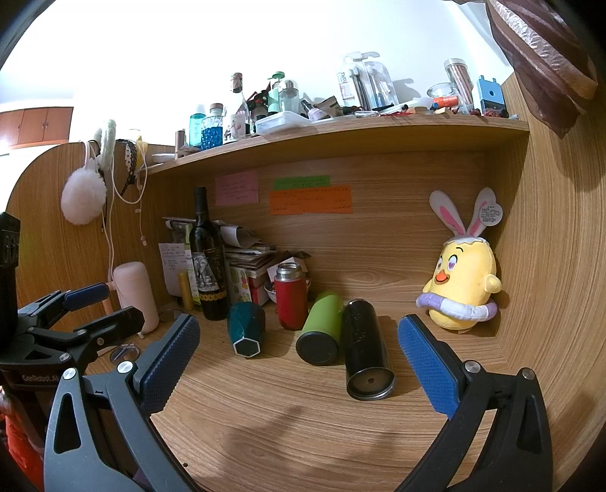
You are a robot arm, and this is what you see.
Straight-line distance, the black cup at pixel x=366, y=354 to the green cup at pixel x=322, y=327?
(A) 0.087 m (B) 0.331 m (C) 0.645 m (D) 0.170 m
A
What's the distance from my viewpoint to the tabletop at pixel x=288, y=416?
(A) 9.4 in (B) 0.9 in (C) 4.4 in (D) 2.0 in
A
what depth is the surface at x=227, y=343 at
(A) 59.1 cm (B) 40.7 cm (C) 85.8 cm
B
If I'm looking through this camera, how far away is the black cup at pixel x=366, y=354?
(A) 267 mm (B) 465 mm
A
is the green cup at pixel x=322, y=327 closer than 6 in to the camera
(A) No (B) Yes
A
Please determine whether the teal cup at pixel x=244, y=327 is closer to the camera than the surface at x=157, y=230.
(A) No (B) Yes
B
